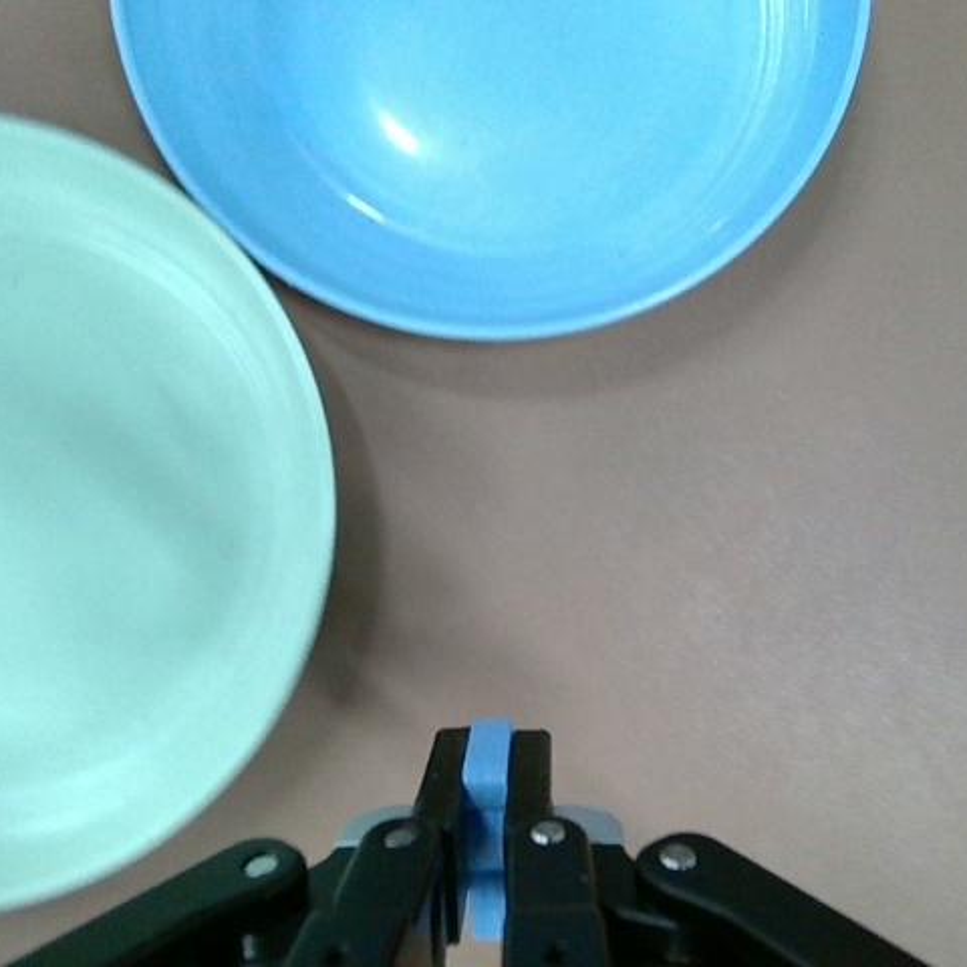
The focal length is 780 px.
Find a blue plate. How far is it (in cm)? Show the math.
Pixel: (498, 142)
Endpoints: (172, 170), (814, 170)
Span in pixels = 814 − 172 = 642 px
Physical span ≈ 16.7 cm
Depth = focal length × physical span / span in pixels = 780 × 16.7 / 642 = 20.3 cm
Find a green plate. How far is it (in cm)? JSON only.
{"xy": [77, 524], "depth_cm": 21.3}
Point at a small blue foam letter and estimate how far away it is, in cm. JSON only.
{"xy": [486, 808], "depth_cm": 13.3}
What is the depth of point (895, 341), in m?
0.230
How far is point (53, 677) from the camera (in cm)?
21.1
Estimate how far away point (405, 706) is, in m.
0.222
